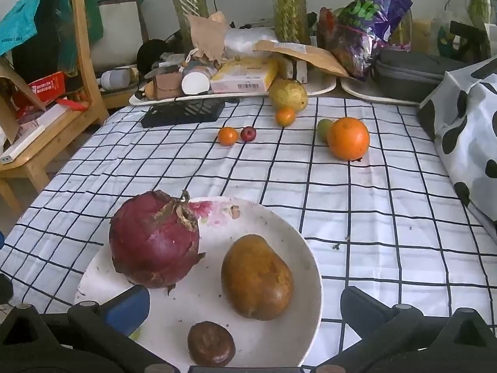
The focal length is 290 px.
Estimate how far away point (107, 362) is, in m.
0.057
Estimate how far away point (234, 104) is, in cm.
49.7
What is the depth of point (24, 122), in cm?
71.4
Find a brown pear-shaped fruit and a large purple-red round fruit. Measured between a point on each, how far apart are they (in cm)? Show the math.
Brown pear-shaped fruit: at (256, 278), depth ≈ 19.7 cm
Large purple-red round fruit: at (154, 240), depth ≈ 20.4 cm
Difference across the image ≈ 7.7 cm
Depth difference = 20.4 − 19.7 = 0.7 cm
Distance = √(difference across the image² + depth difference²) = √(7.7² + 0.7²) = 7.7 cm
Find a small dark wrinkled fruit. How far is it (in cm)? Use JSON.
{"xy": [210, 343], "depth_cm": 18.3}
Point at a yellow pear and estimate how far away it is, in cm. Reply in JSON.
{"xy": [287, 94], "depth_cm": 40.8}
